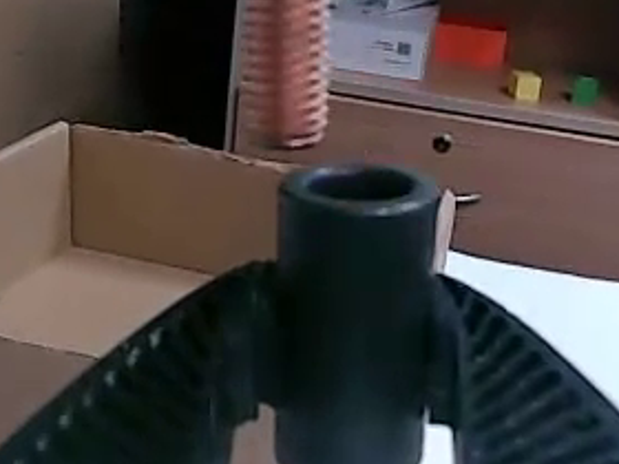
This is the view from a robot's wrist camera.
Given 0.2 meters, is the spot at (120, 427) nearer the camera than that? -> Yes.
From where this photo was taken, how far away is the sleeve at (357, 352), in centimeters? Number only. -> 12.4
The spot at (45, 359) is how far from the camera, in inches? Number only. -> 9.4
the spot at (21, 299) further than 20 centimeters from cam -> Yes.
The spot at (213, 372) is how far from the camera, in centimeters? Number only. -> 11.3
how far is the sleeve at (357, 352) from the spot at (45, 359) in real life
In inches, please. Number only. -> 5.2
